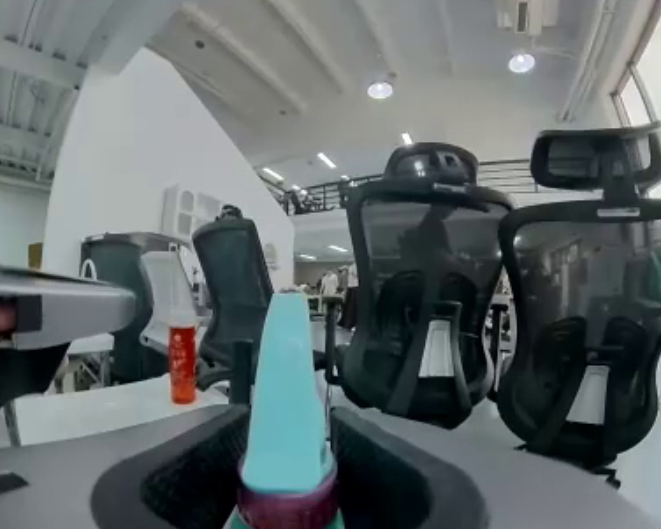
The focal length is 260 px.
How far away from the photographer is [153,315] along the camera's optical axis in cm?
135.0

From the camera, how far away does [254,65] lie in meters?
4.870

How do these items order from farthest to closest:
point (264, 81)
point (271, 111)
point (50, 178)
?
point (271, 111), point (264, 81), point (50, 178)

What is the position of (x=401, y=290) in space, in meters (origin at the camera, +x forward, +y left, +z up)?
(0.775, -0.209, -0.076)

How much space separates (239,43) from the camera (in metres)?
4.433

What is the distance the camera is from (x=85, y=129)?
1.334 meters

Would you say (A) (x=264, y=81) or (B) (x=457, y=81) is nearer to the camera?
(B) (x=457, y=81)

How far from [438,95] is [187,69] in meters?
5.455

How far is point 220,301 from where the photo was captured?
1124 millimetres

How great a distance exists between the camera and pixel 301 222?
608.2 cm

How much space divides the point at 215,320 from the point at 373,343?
75.3 cm

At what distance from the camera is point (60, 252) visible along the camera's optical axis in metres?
1.225

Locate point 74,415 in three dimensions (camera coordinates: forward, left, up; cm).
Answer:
(31.8, 47.5, -28.7)

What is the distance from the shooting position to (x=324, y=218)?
6.038m

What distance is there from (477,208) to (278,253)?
429.0cm

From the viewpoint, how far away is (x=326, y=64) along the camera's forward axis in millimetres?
4969

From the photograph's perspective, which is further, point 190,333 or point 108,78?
point 108,78

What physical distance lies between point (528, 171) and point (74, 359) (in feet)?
20.705

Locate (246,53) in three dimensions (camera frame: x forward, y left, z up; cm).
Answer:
(462.0, 159.1, 447.7)

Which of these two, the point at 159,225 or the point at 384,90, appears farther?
the point at 384,90

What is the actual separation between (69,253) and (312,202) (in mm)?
5906

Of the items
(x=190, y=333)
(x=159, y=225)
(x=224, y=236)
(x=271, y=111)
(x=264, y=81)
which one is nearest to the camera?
(x=190, y=333)

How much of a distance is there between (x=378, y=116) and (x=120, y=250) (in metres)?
6.073
